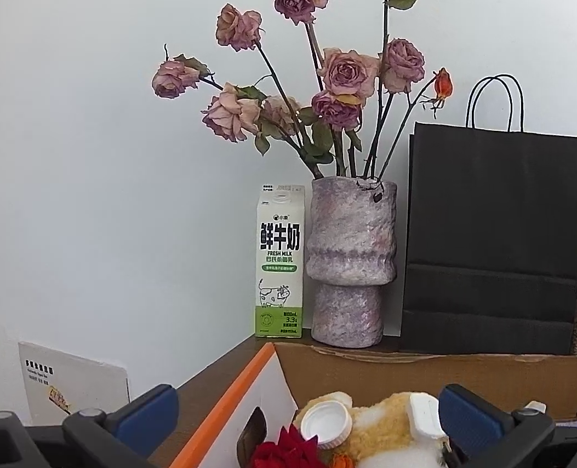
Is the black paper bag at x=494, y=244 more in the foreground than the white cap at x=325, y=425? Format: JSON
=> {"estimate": false}
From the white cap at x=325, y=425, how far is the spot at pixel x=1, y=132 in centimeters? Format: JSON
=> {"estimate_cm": 120}
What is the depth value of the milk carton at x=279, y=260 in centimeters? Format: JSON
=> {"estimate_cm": 61}
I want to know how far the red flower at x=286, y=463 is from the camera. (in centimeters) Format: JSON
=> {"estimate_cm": 19}
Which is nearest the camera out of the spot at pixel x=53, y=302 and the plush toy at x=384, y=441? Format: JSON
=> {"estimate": "plush toy at x=384, y=441"}
